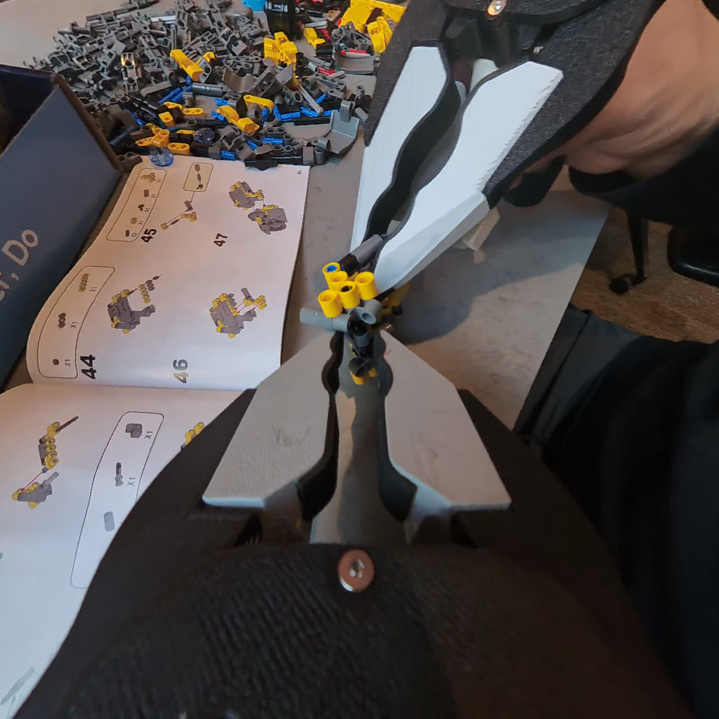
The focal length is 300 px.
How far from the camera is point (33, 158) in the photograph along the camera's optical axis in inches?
6.13

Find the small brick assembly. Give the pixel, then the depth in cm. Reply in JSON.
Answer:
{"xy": [352, 307], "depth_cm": 12.1}

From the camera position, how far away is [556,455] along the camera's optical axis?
0.242m

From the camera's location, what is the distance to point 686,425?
0.170 meters

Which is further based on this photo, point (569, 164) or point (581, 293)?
point (581, 293)

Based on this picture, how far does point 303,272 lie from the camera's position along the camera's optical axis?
196 millimetres

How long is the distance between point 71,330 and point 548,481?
0.214 metres

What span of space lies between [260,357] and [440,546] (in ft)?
0.425

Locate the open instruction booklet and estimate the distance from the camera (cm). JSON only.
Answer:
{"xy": [187, 272], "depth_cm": 17.8}

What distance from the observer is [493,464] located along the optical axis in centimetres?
7.2

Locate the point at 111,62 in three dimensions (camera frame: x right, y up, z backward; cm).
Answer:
(-20.4, 24.5, -24.9)

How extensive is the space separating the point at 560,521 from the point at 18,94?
0.316 m

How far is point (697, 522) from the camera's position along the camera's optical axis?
14.0 centimetres

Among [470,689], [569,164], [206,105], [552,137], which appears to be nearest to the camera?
[470,689]

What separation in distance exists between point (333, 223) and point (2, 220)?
17.0cm

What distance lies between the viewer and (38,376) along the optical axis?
154 millimetres

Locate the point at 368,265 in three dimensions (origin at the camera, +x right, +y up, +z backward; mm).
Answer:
(4, 43, -139)

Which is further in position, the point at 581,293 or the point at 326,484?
the point at 581,293

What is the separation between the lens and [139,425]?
13.9 cm
